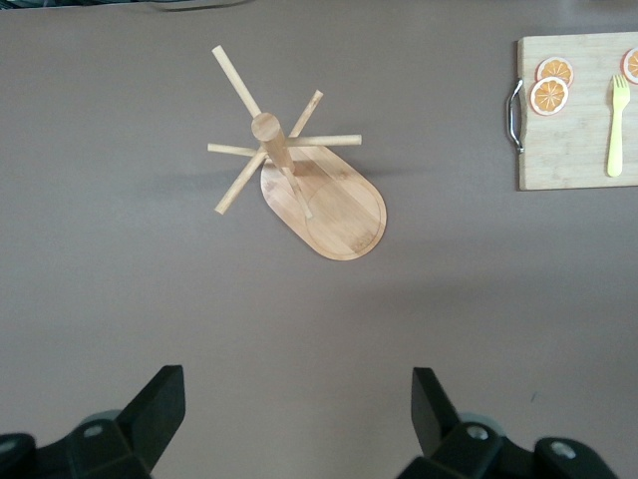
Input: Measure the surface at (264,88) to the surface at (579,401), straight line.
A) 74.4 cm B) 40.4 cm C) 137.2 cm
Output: A
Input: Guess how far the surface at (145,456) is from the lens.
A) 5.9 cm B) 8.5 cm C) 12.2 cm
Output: C
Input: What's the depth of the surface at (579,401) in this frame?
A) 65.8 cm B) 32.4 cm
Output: A
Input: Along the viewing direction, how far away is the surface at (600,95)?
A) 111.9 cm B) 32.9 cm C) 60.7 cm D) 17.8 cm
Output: C
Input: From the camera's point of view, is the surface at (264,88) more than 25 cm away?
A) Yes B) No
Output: A
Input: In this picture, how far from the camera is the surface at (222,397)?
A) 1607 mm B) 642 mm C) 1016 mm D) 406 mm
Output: B
